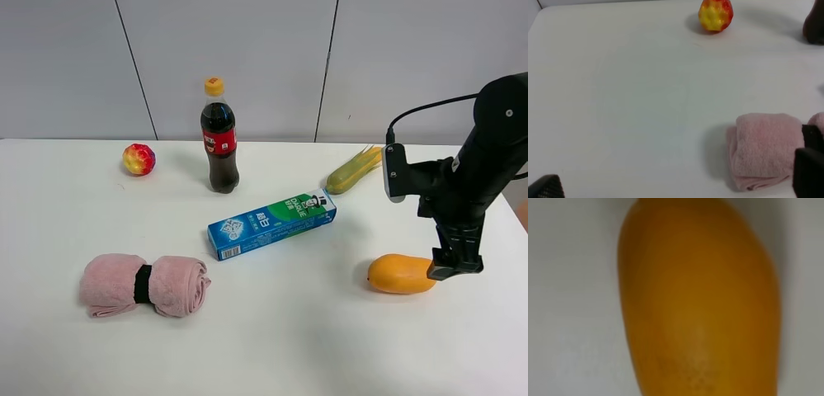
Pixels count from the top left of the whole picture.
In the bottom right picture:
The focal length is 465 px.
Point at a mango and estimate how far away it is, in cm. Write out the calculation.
Location: (699, 318)
Edges: (624, 320), (780, 320)
Apparent size = 780 - 624 = 156 px
Real size ≈ 6.1 cm
Depth = focal length * real size / apparent size = 465 * 6.1 / 156 = 18.2 cm
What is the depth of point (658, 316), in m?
0.168
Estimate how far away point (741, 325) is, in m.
0.170
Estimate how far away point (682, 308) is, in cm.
16.5
